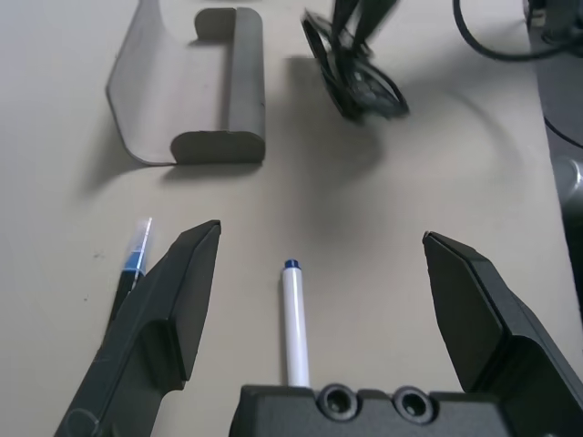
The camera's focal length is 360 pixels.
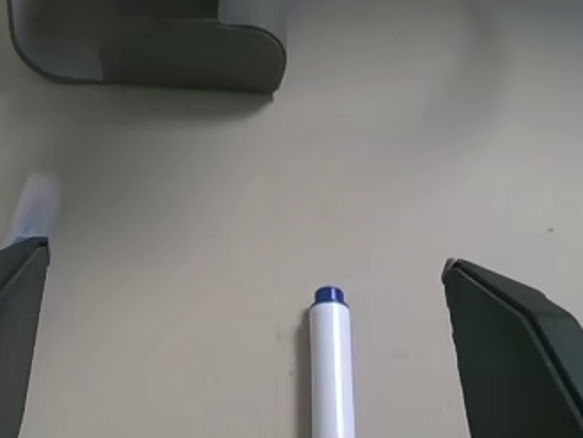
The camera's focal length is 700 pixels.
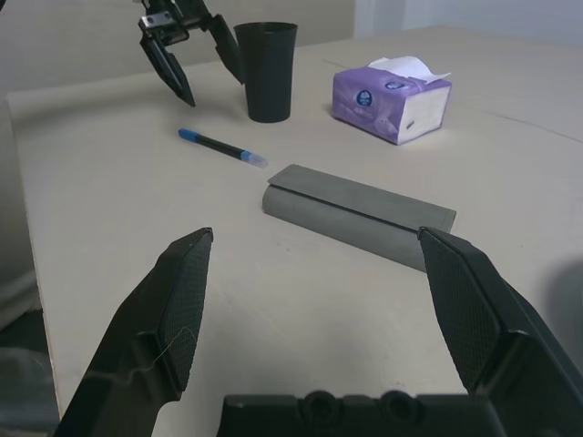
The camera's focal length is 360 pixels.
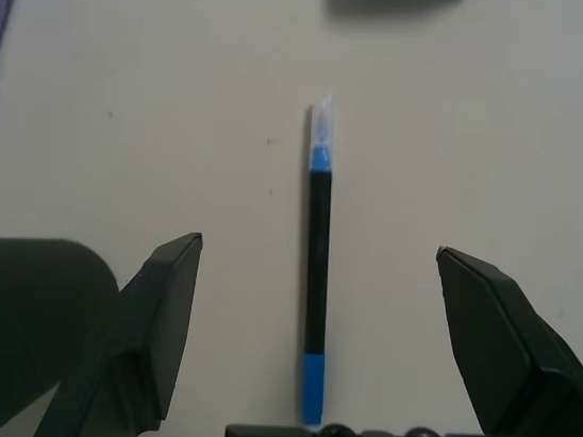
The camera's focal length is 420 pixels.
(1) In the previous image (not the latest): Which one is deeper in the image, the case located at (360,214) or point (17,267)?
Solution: point (17,267)
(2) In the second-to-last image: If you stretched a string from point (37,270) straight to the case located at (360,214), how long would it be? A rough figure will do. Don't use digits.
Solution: twenty-six centimetres
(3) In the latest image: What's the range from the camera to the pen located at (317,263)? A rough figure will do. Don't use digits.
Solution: nineteen centimetres
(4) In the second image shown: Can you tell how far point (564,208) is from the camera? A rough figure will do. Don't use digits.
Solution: twenty-one centimetres
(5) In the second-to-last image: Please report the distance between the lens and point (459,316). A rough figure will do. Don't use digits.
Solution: ten centimetres
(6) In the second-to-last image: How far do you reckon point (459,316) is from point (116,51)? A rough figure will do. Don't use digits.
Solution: one hundred eight centimetres
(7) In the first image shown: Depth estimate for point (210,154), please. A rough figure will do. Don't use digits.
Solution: twenty-three centimetres
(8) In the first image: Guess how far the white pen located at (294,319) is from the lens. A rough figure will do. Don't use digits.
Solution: seventeen centimetres
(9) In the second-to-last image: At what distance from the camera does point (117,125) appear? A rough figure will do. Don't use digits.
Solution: fifty-one centimetres
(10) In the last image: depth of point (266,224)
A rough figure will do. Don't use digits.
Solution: twenty centimetres
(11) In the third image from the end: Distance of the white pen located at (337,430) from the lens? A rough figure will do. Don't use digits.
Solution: sixteen centimetres
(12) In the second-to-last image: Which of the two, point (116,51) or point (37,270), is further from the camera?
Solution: point (116,51)
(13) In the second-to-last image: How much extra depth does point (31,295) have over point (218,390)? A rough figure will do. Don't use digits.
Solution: ninety-eight centimetres
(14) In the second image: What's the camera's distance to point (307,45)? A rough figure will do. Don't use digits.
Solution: twenty-five centimetres
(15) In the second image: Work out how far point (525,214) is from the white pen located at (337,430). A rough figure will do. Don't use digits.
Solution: nine centimetres
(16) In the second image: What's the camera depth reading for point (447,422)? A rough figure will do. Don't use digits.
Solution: seventeen centimetres
